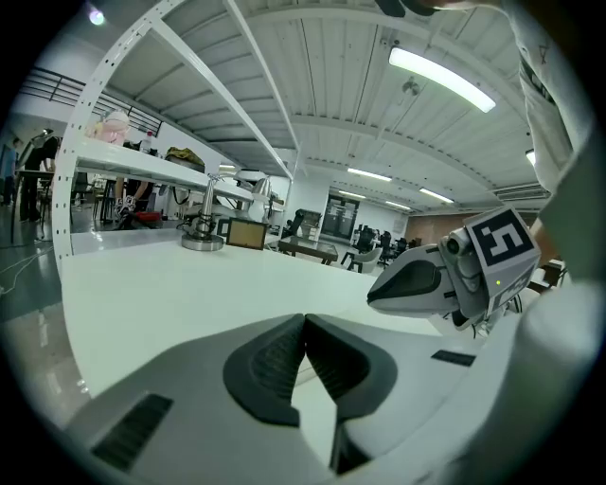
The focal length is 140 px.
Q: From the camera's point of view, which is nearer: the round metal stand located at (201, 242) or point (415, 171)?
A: The round metal stand located at (201, 242)
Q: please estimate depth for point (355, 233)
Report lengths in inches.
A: 169.8 inches
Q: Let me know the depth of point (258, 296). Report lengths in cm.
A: 25.5 centimeters
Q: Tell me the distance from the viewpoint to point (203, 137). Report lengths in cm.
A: 90.6 centimeters
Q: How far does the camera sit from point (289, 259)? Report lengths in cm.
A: 54.3 centimeters
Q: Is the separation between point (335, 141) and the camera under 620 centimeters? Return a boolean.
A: True
